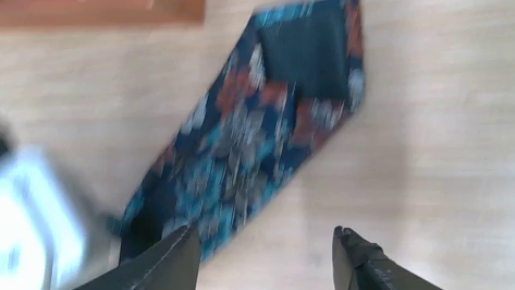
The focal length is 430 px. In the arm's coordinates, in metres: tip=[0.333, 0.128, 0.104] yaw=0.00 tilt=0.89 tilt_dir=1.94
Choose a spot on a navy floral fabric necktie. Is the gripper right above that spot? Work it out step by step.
Navy floral fabric necktie: at (287, 87)
Spot straight below the gripper: (333, 210)
Error right in the image ≈ -0.023 m
Error up in the image ≈ 0.065 m
Image right, in the arm's axes = (cos(yaw), sin(yaw)) = (cos(0.00), sin(0.00)) = (1.000, 0.000)
Image up, in the arm's axes = (-sin(yaw), cos(yaw)) = (0.000, 1.000)
Move = error right × image right + error up × image up = -0.023 × (1.000, 0.000) + 0.065 × (0.000, 1.000) = (-0.023, 0.065) m
Goal = tip + move = (0.333, 0.128) + (-0.023, 0.065) = (0.310, 0.193) m
Distance to move = √((-0.023)² + 0.065²) = 0.069 m
Lined up (within 0.02 m)? 0.069 ≥ 0.02, so no
